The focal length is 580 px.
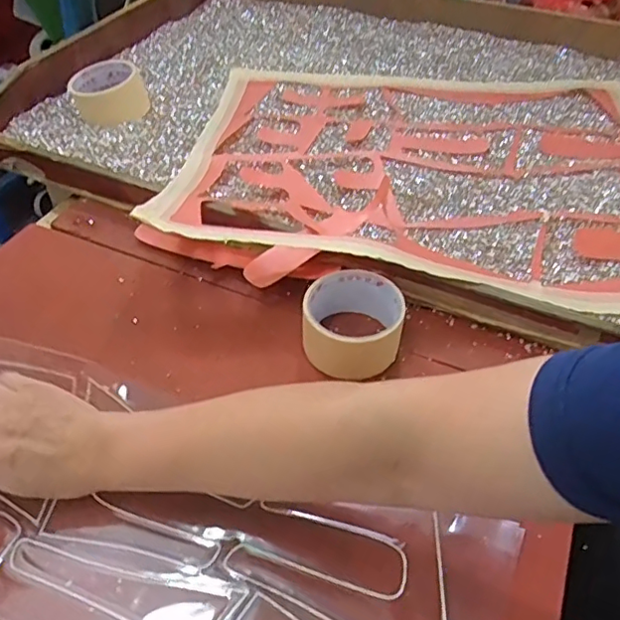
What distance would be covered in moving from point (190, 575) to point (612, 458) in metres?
0.277

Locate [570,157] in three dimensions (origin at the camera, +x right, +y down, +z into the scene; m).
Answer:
(0.317, -0.186, 0.704)

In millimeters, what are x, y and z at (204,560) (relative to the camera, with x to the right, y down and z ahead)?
(-73, 172, 397)

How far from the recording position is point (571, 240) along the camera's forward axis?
609 millimetres

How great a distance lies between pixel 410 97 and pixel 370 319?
418 millimetres

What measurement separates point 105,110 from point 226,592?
62.2cm

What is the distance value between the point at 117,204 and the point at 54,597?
0.425 m

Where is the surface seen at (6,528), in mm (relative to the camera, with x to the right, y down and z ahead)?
(-216, 155, 411)

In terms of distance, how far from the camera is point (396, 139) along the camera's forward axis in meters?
0.733

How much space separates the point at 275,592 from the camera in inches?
15.13

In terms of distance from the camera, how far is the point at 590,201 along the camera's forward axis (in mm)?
641

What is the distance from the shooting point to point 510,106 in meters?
0.801

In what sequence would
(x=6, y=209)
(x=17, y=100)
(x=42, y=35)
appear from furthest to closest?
(x=6, y=209) > (x=42, y=35) > (x=17, y=100)

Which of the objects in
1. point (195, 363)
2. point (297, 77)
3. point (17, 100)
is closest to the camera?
point (195, 363)

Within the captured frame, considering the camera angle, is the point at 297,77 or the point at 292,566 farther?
the point at 297,77

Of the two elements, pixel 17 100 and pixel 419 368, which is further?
pixel 17 100

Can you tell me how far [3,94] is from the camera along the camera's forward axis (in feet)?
2.432

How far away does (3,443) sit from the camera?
386mm

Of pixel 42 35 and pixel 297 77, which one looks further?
pixel 42 35

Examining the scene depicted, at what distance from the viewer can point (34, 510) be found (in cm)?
41.8

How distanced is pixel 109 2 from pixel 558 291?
128.0 centimetres

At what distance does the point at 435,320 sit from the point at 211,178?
1.041 feet

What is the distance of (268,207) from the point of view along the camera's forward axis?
24.94 inches
